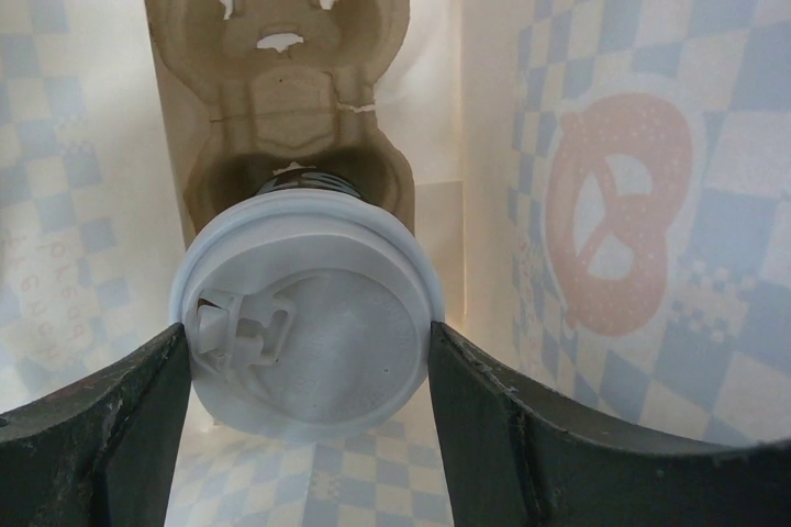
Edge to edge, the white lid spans three inches.
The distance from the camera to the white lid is five inches.
